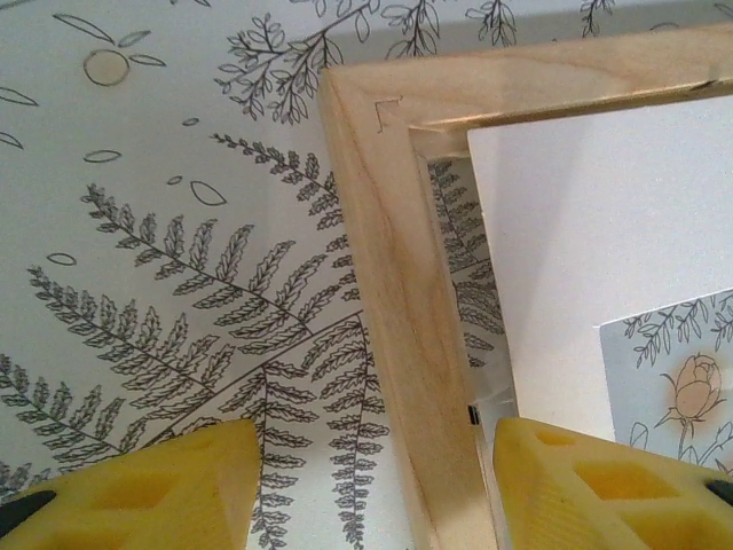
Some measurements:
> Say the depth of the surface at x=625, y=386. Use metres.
0.122 m.
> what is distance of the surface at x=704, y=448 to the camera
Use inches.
5.0 in.
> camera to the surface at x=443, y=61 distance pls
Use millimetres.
101 mm.
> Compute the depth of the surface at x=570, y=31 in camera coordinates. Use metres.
0.121 m.
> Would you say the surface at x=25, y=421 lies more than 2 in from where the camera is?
Yep.
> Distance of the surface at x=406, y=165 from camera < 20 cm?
Yep.
